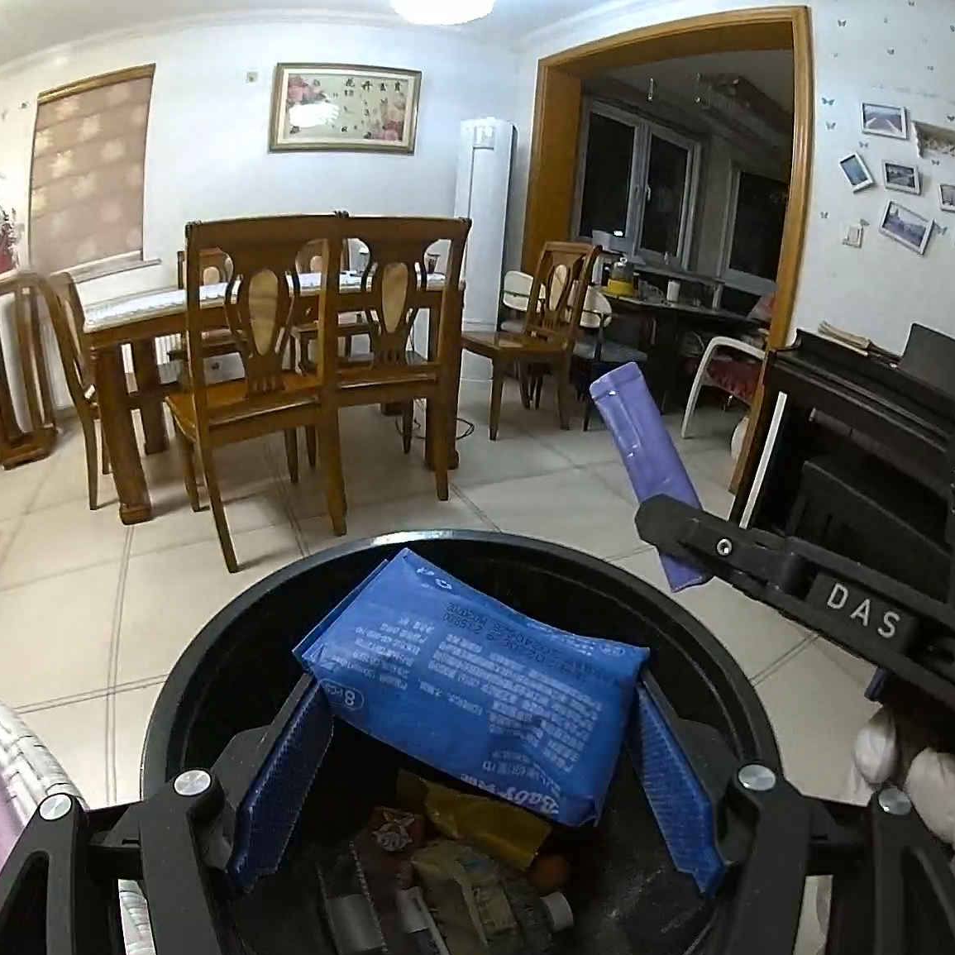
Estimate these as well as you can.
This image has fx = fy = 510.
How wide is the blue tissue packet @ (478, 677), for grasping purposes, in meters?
0.041m
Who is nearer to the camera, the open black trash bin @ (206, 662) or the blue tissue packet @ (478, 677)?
the blue tissue packet
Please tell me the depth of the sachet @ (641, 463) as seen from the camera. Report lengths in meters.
0.214m
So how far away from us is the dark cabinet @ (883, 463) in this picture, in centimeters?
142.3cm
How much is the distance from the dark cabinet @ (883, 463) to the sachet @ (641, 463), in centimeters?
189.9cm
